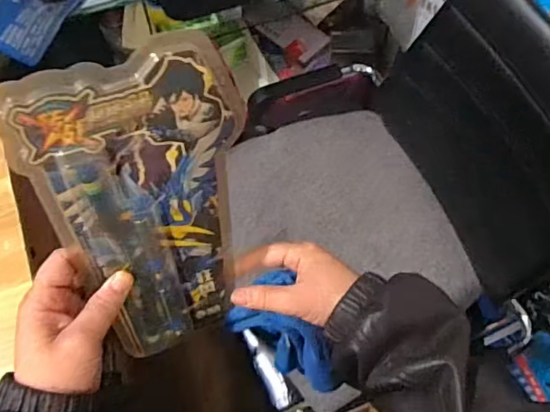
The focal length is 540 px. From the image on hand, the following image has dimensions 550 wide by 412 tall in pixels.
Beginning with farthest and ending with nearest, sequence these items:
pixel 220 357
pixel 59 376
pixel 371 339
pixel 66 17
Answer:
1. pixel 220 357
2. pixel 66 17
3. pixel 371 339
4. pixel 59 376

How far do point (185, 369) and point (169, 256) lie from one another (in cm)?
93.7

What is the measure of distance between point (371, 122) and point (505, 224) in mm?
326

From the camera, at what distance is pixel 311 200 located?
1038 millimetres

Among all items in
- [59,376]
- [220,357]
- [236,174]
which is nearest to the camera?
[59,376]

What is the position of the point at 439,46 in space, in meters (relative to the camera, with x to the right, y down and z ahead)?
(0.274, -0.267, 0.888)

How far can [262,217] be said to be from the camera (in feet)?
3.350

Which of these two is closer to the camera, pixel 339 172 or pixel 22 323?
pixel 22 323

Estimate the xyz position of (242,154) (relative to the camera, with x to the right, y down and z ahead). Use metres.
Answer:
(-0.062, -0.101, 1.033)

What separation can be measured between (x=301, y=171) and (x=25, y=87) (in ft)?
2.538

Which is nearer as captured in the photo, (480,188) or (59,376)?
(59,376)

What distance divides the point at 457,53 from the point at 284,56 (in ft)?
1.291

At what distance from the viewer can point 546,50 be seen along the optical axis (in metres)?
0.744

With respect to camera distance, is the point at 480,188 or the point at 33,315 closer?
the point at 33,315

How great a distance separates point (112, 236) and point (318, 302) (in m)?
0.172

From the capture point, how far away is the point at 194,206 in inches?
15.57

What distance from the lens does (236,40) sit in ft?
3.725

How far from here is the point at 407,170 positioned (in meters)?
1.050

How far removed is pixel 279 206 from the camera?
1026 mm

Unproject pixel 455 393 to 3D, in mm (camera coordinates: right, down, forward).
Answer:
(124, 128, 370)

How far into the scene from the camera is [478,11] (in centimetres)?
80.6

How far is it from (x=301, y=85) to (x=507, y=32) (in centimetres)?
47.4

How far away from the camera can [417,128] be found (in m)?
1.002
